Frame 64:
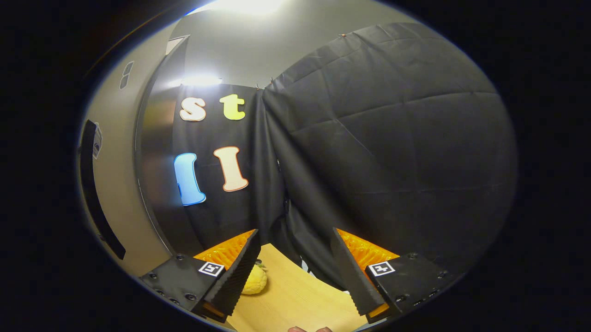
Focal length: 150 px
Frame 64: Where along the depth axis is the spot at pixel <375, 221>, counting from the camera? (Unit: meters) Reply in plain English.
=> It's 0.536 m away.
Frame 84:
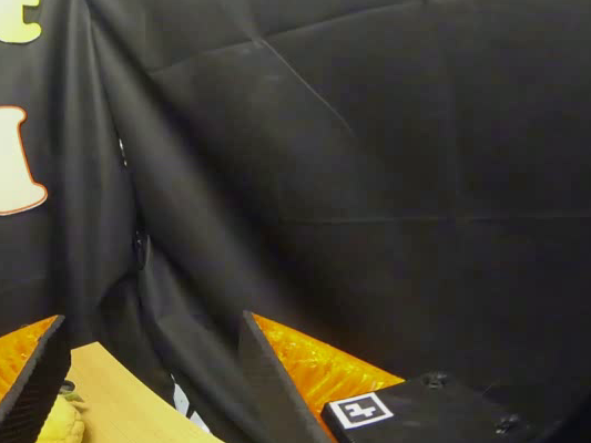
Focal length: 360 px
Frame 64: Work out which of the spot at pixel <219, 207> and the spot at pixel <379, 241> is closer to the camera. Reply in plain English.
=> The closer one is the spot at pixel <379, 241>.
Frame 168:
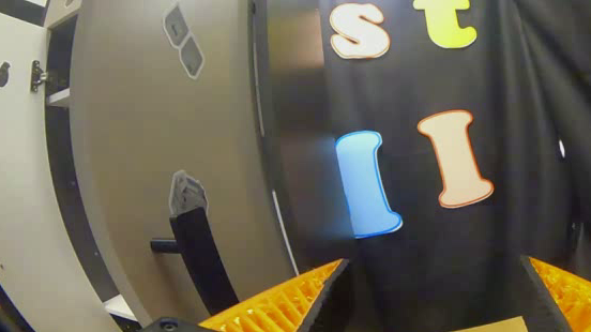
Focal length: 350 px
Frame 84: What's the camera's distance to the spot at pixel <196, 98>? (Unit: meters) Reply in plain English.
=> It's roughly 0.685 m from the lens.
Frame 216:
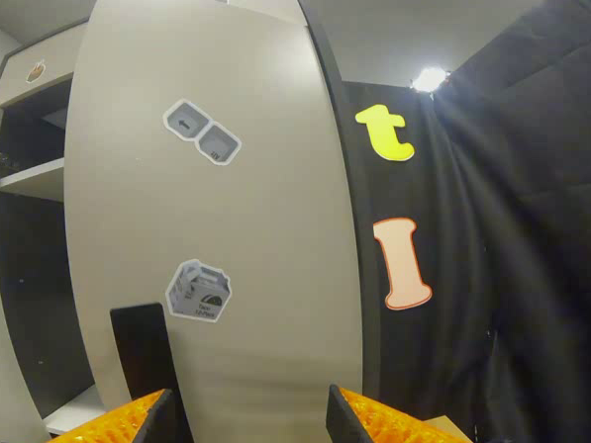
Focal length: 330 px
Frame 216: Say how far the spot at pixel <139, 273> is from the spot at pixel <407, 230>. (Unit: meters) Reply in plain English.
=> About 0.913 m apart.
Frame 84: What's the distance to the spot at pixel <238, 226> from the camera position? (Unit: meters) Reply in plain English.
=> About 0.777 m.
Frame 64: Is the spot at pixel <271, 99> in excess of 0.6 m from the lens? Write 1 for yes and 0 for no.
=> 1
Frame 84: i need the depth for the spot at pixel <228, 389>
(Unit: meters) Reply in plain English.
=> 0.936 m or so.
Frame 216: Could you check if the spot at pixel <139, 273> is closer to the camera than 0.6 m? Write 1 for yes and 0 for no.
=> 1
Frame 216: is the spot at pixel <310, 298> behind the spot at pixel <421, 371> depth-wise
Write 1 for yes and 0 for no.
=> 0
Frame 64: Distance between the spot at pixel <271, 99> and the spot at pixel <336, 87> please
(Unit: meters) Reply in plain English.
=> approx 0.622 m
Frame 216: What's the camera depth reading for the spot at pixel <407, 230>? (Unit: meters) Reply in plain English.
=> Its depth is about 1.011 m.
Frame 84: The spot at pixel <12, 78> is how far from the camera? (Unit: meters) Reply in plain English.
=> It's roughly 0.643 m from the lens.
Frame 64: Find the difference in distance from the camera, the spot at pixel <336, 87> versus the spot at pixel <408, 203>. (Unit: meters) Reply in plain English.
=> It's 0.163 m deeper.
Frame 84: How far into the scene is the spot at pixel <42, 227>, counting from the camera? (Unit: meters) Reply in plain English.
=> Roughly 0.748 m from the viewpoint.
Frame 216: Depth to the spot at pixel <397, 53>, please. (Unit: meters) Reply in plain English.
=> Roughly 1.398 m from the viewpoint.
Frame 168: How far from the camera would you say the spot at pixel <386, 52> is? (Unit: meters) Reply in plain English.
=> Somewhere near 0.945 m.
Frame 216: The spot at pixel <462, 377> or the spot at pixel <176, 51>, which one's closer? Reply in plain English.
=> The spot at pixel <176, 51> is closer to the camera.
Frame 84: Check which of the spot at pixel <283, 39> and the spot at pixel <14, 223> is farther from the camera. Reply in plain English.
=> That would be the spot at pixel <14, 223>.
